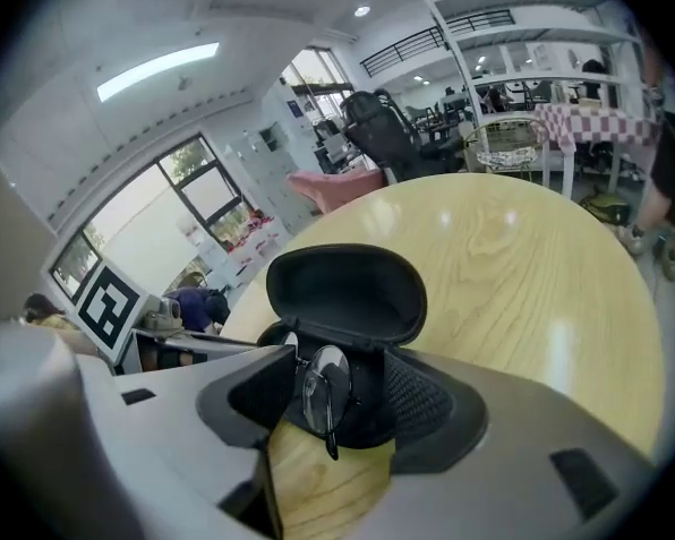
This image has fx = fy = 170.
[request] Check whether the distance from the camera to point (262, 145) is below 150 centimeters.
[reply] Nope
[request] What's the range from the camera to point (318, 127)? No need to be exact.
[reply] ~336 centimeters
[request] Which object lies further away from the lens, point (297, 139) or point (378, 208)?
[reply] Point (297, 139)
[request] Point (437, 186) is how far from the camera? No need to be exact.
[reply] ~28 centimeters
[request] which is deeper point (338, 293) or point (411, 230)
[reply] Point (411, 230)
